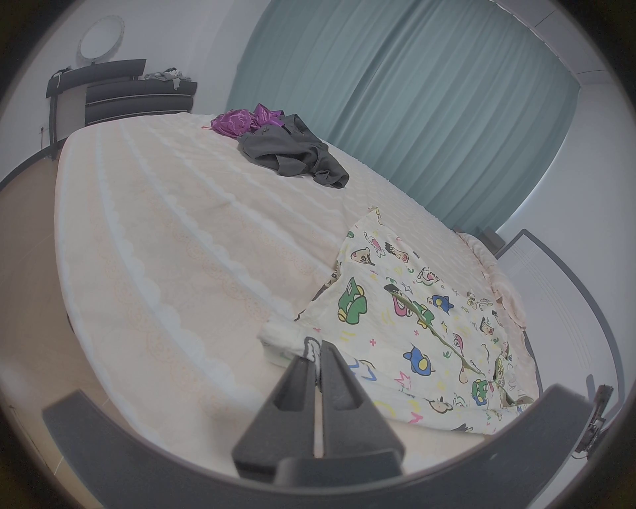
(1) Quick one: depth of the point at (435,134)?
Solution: 1.037 metres
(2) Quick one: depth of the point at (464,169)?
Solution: 1.064 metres
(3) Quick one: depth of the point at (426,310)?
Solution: 0.240 metres
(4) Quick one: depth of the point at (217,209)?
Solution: 0.204 metres
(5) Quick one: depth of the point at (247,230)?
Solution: 0.202 metres
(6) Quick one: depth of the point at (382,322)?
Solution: 0.178 metres
